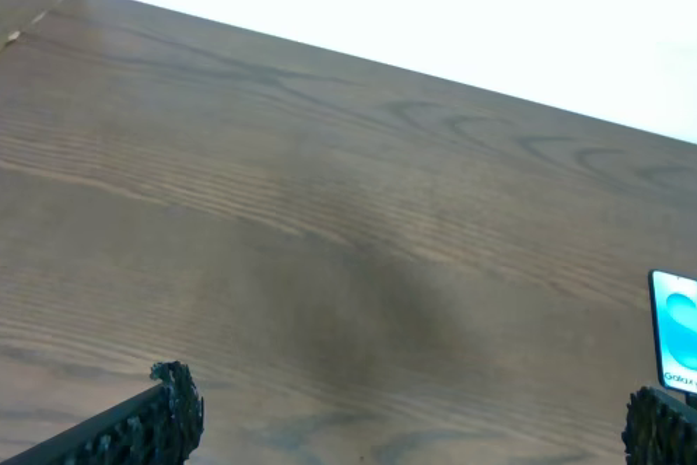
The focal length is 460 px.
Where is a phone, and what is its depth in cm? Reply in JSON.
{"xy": [687, 363], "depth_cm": 52.4}
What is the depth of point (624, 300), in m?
0.564
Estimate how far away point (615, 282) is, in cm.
57.7
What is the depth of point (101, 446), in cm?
7.1
